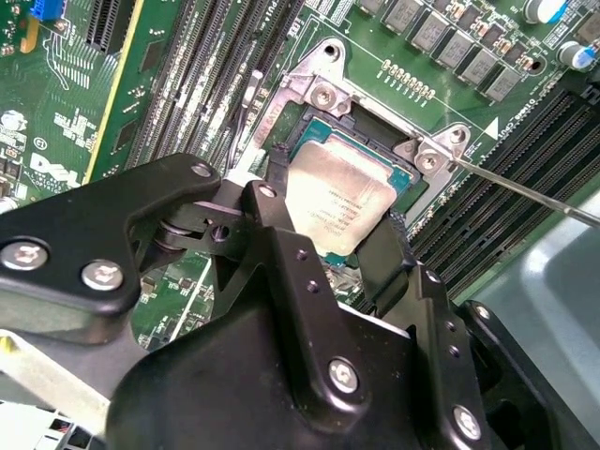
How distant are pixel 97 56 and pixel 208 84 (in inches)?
1.57

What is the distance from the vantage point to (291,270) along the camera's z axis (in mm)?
79

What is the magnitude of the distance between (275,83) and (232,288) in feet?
0.244

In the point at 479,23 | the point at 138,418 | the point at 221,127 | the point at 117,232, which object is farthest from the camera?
the point at 221,127

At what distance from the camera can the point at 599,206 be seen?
0.149 metres

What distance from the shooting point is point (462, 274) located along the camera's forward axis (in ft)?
0.562

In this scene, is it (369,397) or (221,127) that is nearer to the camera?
(369,397)

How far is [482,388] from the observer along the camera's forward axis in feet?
0.323

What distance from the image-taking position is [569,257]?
0.151 metres

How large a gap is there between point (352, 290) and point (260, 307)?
11.0 cm

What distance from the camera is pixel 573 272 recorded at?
0.479 feet

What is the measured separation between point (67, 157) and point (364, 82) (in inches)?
4.78

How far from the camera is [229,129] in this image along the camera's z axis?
0.458 ft

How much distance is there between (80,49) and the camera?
128 mm

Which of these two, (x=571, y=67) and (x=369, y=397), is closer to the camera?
(x=369, y=397)

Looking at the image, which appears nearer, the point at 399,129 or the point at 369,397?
the point at 369,397

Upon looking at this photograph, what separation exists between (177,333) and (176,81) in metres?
0.137

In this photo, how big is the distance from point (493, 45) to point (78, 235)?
0.432 ft

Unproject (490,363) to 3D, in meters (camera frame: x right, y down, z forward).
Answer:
(0.052, 0.038, 0.099)

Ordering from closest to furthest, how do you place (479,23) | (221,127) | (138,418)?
(138,418) < (479,23) < (221,127)

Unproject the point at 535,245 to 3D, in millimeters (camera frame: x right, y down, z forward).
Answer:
(105, 10, 163)

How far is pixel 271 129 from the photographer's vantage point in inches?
5.49

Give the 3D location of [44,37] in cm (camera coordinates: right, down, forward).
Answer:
(-8.7, -6.4, 12.6)
